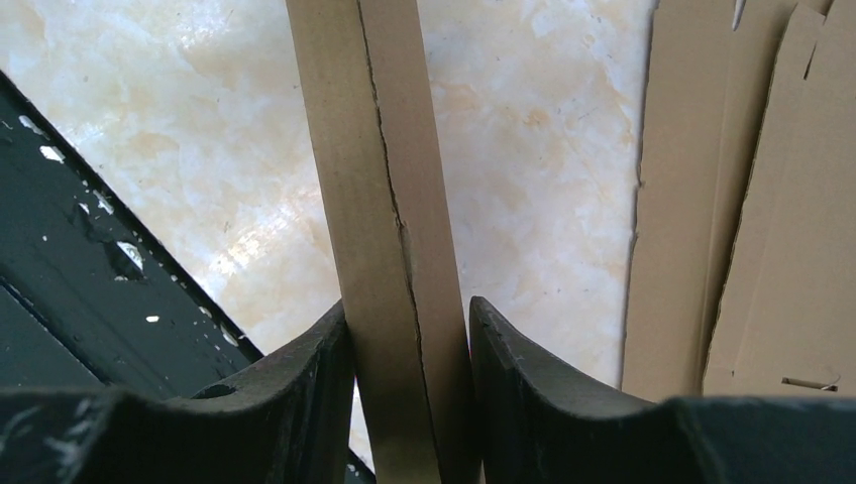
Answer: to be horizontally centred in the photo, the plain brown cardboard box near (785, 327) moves left.
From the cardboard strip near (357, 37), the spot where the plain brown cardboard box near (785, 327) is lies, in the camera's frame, 25.8 centimetres to the right, 10.3 centimetres down and 19.3 centimetres forward.
